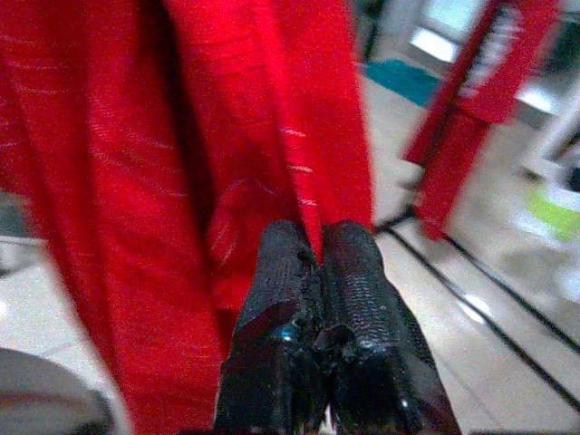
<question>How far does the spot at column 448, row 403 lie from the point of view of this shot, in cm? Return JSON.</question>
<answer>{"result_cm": 5.6}</answer>
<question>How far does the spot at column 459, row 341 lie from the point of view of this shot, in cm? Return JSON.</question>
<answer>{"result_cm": 86.7}</answer>
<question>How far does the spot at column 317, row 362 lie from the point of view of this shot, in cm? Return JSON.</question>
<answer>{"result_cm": 6.0}</answer>
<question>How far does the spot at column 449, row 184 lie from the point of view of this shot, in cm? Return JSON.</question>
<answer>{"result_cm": 86.2}</answer>
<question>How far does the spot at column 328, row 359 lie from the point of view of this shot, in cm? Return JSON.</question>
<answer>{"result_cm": 6.0}</answer>
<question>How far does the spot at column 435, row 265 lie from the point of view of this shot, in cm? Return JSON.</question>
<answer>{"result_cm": 100.1}</answer>
